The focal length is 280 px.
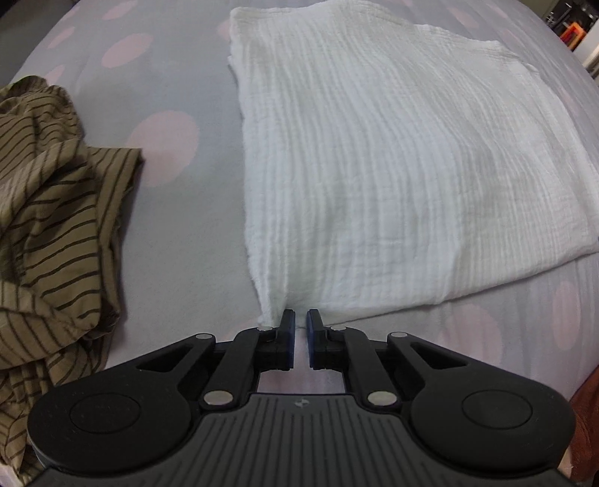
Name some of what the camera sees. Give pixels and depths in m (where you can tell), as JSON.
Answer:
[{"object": "bed sheet", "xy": [187, 225], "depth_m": 0.160}, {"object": "brown striped garment", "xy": [56, 225]}]

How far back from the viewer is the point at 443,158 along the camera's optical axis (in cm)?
16.2

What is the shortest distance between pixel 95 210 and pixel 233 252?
0.089 m

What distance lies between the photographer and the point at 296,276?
0.143 metres

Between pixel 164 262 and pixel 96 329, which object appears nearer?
pixel 96 329

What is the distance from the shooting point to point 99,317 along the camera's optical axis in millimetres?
112

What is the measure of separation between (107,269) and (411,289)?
173 millimetres

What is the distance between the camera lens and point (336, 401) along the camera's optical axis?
61 millimetres

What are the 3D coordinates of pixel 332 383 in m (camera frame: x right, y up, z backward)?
(0.017, -0.071, -0.143)

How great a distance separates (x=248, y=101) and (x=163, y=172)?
0.253 feet

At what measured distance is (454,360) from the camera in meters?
0.076

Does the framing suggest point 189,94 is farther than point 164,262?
Yes

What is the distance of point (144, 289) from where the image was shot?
0.147 m

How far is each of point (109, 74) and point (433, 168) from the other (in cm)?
31.7

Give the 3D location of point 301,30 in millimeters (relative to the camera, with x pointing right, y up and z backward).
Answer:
(0, 207, -200)

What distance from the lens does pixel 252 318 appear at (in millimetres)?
148

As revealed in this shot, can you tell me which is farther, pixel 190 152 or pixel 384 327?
pixel 190 152

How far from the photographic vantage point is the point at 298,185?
0.504 feet
